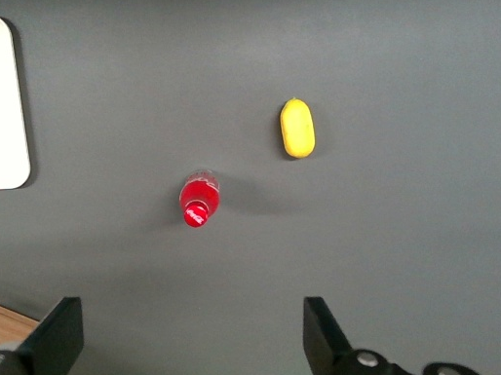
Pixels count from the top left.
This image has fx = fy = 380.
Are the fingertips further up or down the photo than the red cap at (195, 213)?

down

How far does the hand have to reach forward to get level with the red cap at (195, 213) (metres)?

0.297 metres

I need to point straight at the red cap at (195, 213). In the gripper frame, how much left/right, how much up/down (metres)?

0.012 metres to the left, 0.031 metres down

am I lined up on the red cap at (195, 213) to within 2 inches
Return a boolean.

true

